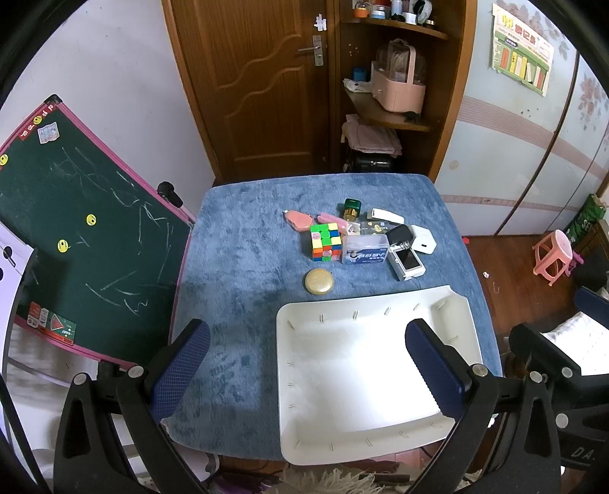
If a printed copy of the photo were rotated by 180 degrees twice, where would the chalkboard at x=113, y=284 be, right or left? Left.
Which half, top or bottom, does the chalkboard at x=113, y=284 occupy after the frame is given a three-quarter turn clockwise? Bottom.
